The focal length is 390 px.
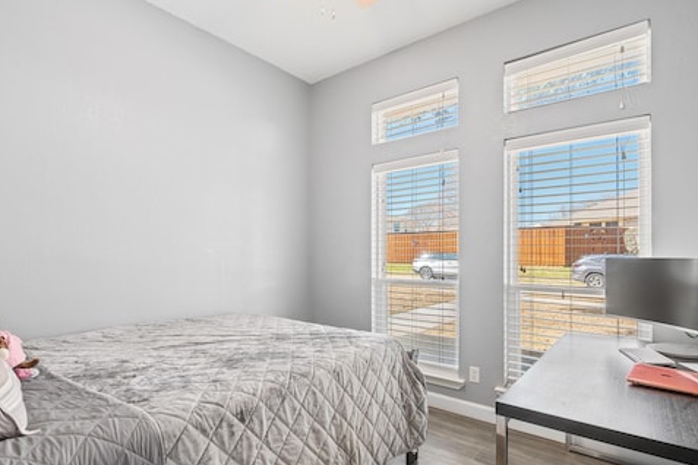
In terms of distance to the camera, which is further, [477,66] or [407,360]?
[477,66]

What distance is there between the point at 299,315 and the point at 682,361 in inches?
104

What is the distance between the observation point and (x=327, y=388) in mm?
1573

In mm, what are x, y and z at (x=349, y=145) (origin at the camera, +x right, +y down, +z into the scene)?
(-20, -778, 3544)

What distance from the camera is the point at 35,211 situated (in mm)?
1953

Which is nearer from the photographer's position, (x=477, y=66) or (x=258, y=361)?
(x=258, y=361)

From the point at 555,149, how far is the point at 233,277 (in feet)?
8.02

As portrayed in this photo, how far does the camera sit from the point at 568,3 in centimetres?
259

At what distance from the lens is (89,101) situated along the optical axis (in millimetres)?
2217

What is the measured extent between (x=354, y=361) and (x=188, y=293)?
1523 mm

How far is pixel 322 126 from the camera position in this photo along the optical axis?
3.75m

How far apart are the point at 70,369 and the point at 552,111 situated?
116 inches

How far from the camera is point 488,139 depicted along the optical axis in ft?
9.29

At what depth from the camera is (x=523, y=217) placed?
2.73 meters

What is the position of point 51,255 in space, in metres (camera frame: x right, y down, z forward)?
(-1.67, 0.13, 2.00)

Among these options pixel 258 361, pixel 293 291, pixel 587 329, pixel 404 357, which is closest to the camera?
pixel 258 361

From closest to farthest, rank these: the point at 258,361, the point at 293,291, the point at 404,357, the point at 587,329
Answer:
the point at 258,361
the point at 404,357
the point at 587,329
the point at 293,291

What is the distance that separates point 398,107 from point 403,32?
55 cm

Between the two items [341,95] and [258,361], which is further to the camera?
[341,95]

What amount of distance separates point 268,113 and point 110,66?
1.33m

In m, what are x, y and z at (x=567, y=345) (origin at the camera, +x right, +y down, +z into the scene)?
(1.05, 0.56, 1.96)

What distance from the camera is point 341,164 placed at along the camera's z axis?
3.58m

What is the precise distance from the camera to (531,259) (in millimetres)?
2692
